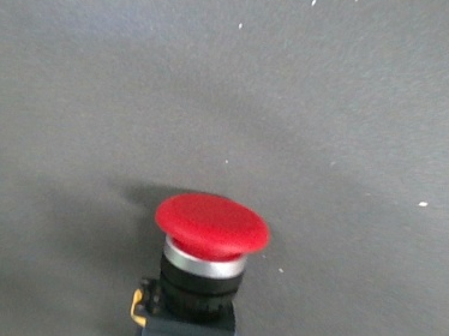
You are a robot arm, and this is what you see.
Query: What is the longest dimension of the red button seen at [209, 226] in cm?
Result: About 4.2 centimeters
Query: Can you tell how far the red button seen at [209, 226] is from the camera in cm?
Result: About 15.9 centimeters
